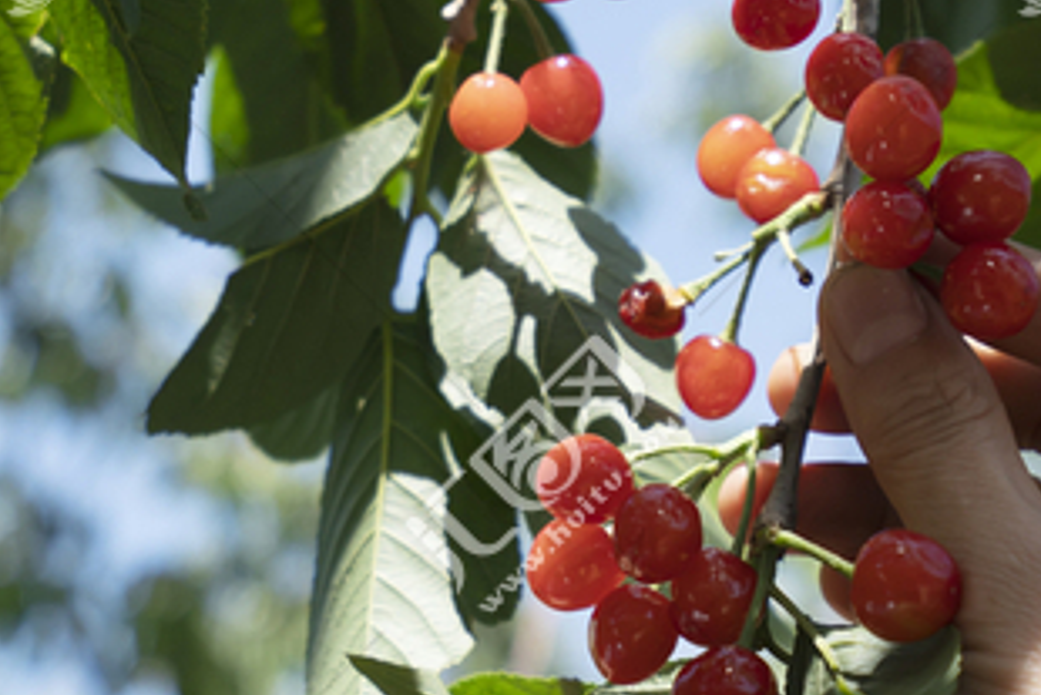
Compute the depth of the cluster of cherries at pixel 696,589 in camera coordinates. Answer: In camera coordinates, the cluster of cherries at pixel 696,589 has a depth of 35.0 centimeters.
